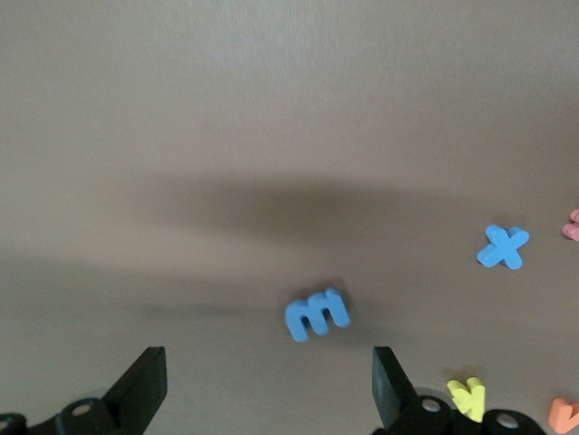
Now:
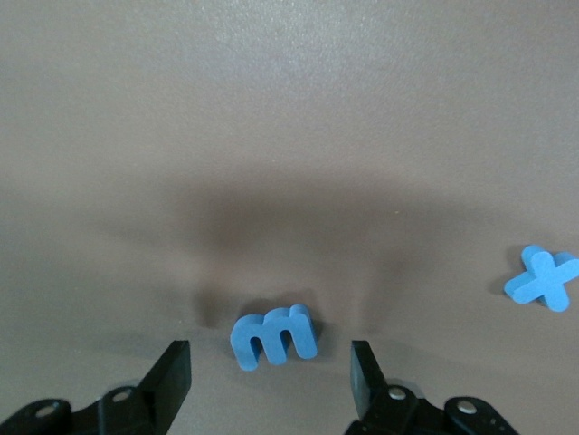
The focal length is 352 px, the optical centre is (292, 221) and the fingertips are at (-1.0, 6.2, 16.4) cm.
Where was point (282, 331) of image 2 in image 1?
[323, 309]
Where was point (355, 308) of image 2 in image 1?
[373, 285]
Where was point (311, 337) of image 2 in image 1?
[344, 311]
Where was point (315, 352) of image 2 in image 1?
[348, 321]
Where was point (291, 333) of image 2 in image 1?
[330, 309]
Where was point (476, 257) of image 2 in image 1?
[454, 238]
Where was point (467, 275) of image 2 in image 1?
[449, 251]
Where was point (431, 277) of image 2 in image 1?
[425, 256]
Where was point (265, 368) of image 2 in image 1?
[314, 338]
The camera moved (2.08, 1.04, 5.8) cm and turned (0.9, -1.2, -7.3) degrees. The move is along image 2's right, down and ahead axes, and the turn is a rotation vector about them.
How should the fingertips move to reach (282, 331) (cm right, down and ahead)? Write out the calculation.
Match in image 1: (323, 309)
Lens distortion: small
Without the rotation = (323, 309) rotated by (-0.9, 1.2, 7.3) degrees = (319, 319)
Disparity in x = 319 − 282 = 37 px
Pixels from centre = 319 − 292 = 27 px
Depth = (focal length × move right − pixels from centre × move ahead) / disparity = (352 × 2.08 − 27 × 5.8) / 37 = (732.16 − 156.6) / 37 = 575.56 / 37 = 15.6 cm
Right of the camera = (x − centre x) × depth / focal length = (282 − 292) × 15.6 / 352 = -0.4 cm
Down from the camera = (y − centre y) × depth / focal length = (331 − 221) × 15.6 / 352 = 4.9 cm
From the fingertips = (right, down, depth) − fingertips = (-0.4, 4.9, 15.6) − (-1.0, 6.2, 16.4) = (0.6, -1.3, -0.8) cm
Between the fingers? maybe
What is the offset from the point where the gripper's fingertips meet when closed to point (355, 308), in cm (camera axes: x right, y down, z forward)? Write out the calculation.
Match in image 1: (373, 285)
Lens distortion: small
Without the rotation = (373, 285) rotated by (-0.9, 1.2, 7.3) degrees = (372, 301)
Disparity in x = 372 − 355 = 17 px
Pixels from centre = 372 − 292 = 80 px
Depth = (focal length × move right − pixels from centre × move ahead) / disparity = (352 × 2.08 − 80 × 5.8) / 17 = (732.16 − 464) / 17 = 268.16 / 17 = 15.8 cm
Right of the camera = (x − centre x) × depth / focal length = (355 − 292) × 15.8 / 352 = 2.8 cm
Down from the camera = (y − centre y) × depth / focal length = (308 − 221) × 15.8 / 352 = 3.9 cm
From the fingertips = (right, down, depth) − fingertips = (2.8, 3.9, 15.8) − (-1.0, 6.2, 16.4) = (3.8, -2.3, -0.6) cm
Between the fingers? no
